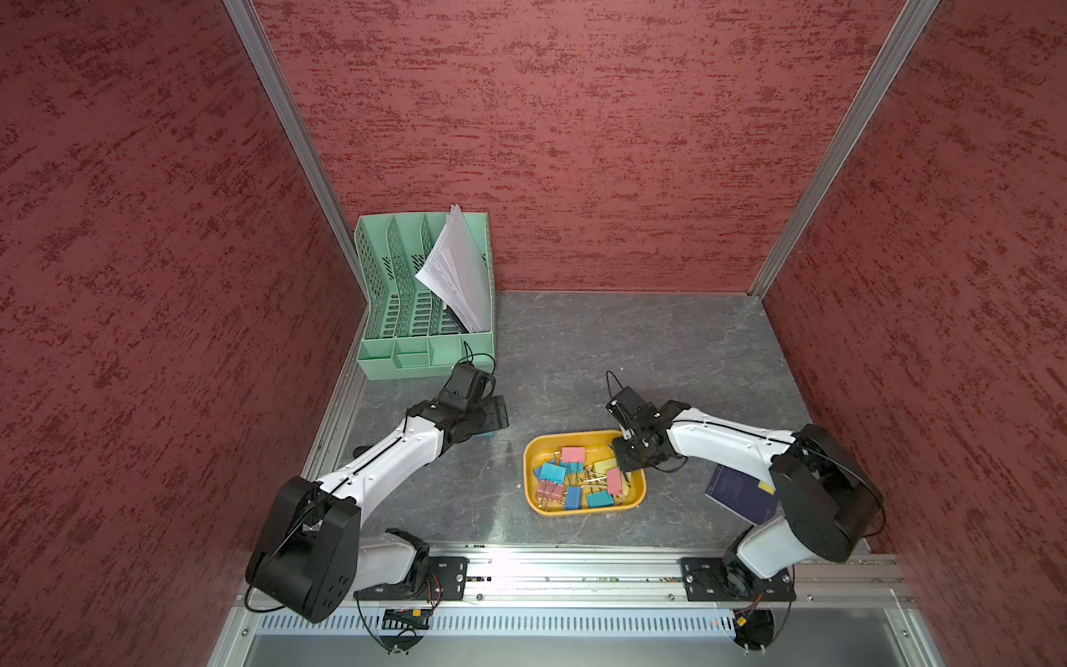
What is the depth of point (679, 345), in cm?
111.7
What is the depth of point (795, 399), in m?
1.01
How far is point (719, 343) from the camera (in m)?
1.12
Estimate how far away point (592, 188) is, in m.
0.99
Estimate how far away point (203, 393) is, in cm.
65.9
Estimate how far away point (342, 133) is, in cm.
89.8
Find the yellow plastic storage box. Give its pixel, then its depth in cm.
(564, 472), 83.8 cm
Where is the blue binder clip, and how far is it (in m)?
(573, 494), 0.835 m
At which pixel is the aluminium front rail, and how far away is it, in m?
(631, 578), 0.769 m
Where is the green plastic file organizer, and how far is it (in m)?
(428, 278), 0.901 m
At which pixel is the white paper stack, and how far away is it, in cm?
(457, 270), 95.8 cm
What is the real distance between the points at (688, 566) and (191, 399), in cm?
90.7
